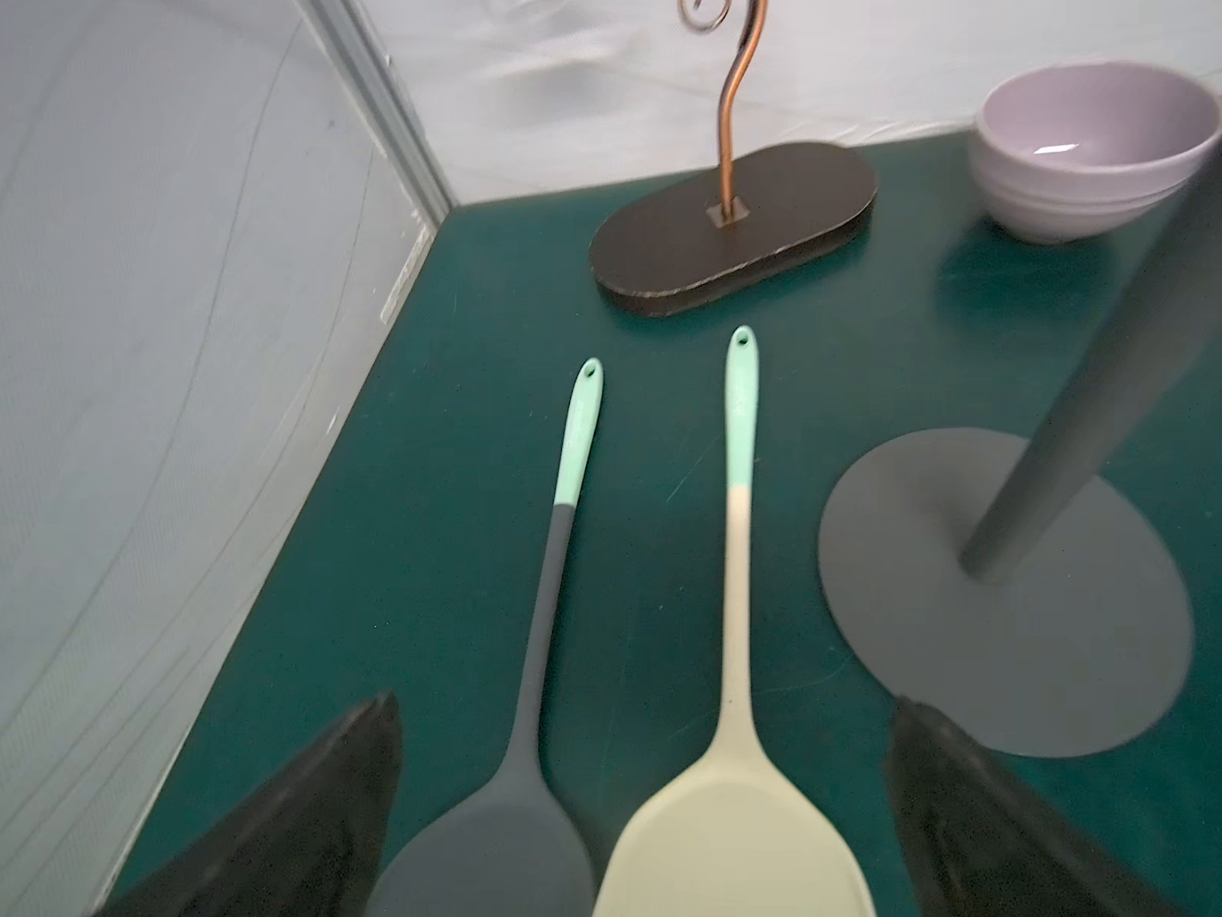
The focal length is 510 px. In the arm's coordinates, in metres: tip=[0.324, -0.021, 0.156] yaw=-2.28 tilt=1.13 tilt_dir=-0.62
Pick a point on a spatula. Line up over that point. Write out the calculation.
Spatula: pixel (728, 848)
Where the gripper would land: (708, 799)
Gap right in the image ≈ 0.007 m
Gap up in the image ≈ -0.014 m
Image right, in the arm's axes = (cos(yaw), sin(yaw)) = (cos(-2.28), sin(-2.28)) = (-0.651, -0.759)
Image up, in the arm's axes = (-sin(yaw), cos(yaw)) = (0.759, -0.651)
Move = gap right * image right + gap up * image up = 0.007 * (-0.651, -0.759) + (-0.014) * (0.759, -0.651) = (-0.015, 0.004) m
New position = tip + move = (0.324, -0.021) + (-0.015, 0.004) = (0.309, -0.017) m
Length of the move = sqrt((-0.015)^2 + 0.004^2) = 0.016 m
Already lined up (within 0.02 m)? 0.016 < 0.02, so yes
